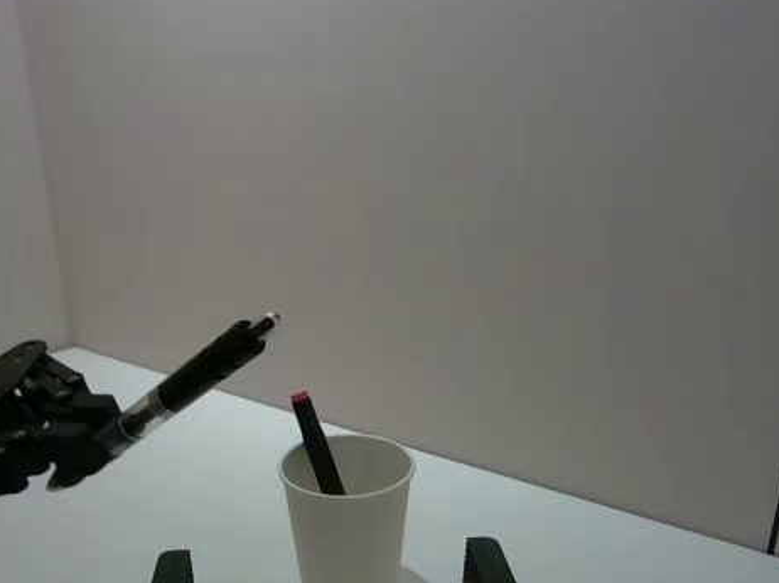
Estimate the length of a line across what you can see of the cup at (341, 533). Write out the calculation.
Real size ~ 7.0 cm
Edges: (294, 533), (403, 533)
Size in pixels = 403 - 294 = 109 px
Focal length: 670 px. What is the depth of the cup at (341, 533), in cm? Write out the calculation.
Depth = focal length * real size / size in pixels = 670 * 7.0 / 109 = 43.0 cm
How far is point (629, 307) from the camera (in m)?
0.52
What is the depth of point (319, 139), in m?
0.65
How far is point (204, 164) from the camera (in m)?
0.75
